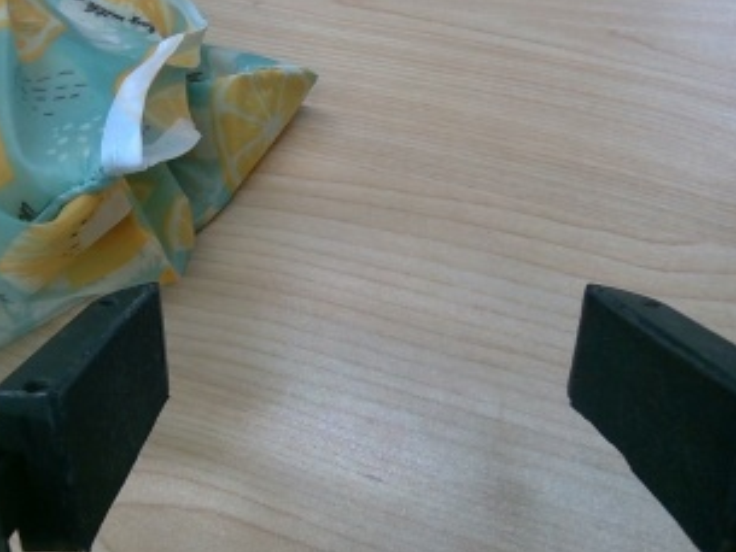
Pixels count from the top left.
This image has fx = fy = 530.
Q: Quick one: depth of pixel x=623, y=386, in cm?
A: 8.7 centimeters
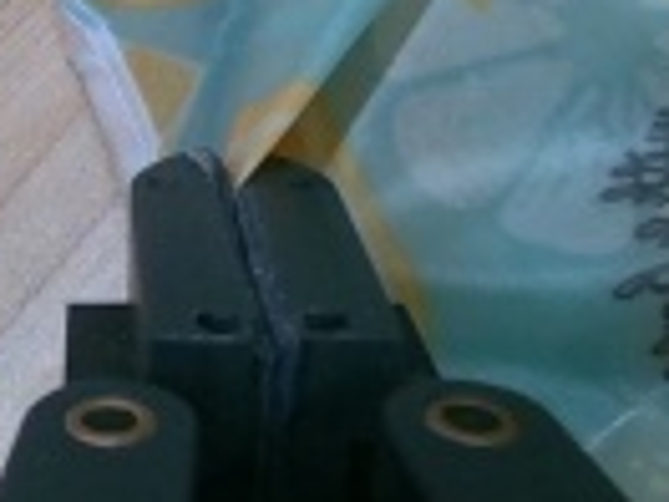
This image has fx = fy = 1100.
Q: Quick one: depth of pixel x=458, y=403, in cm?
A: 7.7 centimeters
